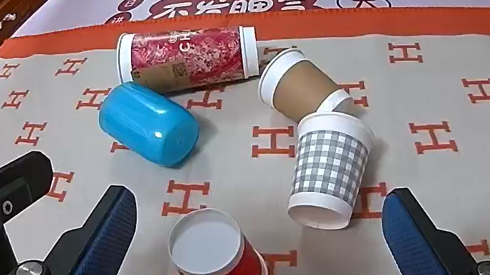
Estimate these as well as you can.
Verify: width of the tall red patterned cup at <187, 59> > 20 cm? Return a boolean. false
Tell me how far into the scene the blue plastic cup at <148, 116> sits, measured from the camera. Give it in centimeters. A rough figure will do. 39
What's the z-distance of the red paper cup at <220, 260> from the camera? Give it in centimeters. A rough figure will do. 24
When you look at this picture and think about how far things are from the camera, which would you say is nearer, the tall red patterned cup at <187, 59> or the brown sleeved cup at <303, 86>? brown sleeved cup
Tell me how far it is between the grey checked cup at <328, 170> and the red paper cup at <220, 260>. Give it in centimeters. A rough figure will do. 12
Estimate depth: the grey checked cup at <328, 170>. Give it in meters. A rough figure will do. 0.31
